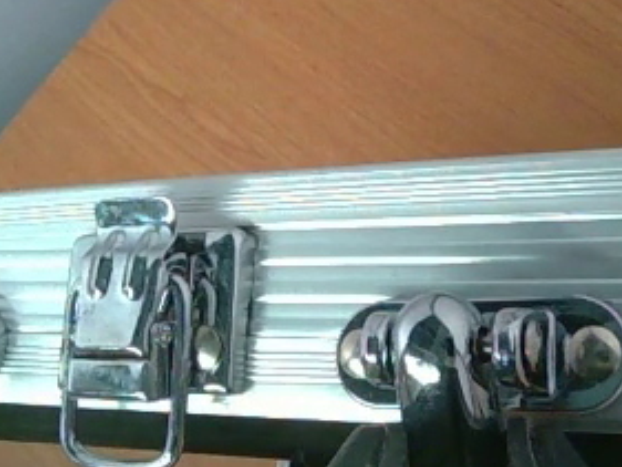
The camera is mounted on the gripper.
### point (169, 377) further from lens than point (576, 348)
Yep

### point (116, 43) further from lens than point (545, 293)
Yep

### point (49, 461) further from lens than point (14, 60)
Nope

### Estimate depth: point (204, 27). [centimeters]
Approx. 47.7 cm

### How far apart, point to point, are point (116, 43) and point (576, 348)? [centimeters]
Approx. 45.7 cm

